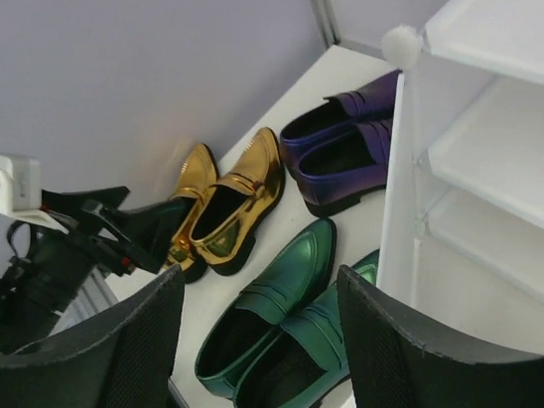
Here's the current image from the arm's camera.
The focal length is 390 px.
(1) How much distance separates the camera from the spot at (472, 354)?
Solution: 2.6 inches
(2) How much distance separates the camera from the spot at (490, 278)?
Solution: 20.2 inches
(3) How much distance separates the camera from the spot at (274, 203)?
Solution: 27.4 inches
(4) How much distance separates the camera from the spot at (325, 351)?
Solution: 18.0 inches
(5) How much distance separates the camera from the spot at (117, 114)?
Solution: 26.5 inches
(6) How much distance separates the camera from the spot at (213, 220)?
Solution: 25.4 inches
